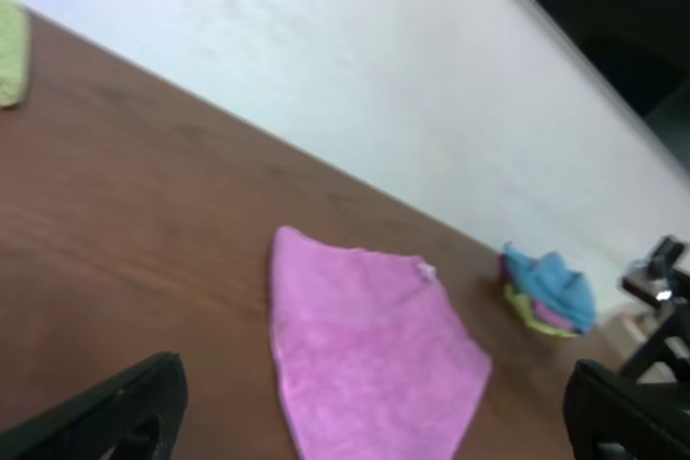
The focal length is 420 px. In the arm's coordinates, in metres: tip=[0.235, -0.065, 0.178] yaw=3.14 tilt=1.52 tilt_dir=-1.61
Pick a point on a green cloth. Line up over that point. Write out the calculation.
Green cloth: pixel (4, 27)
Spot straight below the gripper: below the image
Offset right in the image ≈ -0.280 m
Offset up in the image ≈ 0.316 m
Image right, in the arm's axes = (cos(yaw), sin(yaw)) = (cos(3.14), sin(3.14)) = (-1.000, 0.002)
Image up, in the arm's axes = (-sin(yaw), cos(yaw)) = (-0.002, -1.000)
Move = offset right × image right + offset up × image up = -0.280 × (-1.000, 0.002) + 0.316 × (-0.002, -1.000) = (0.279, -0.317) m
Goal = tip + move = (0.235, -0.065) + (0.279, -0.317) = (0.514, -0.382) m
Length of the move = √(0.279² + (-0.317)²) = 0.422 m
Lined up before moving (within 0.02 m)? 0.422 ≥ 0.02, so no
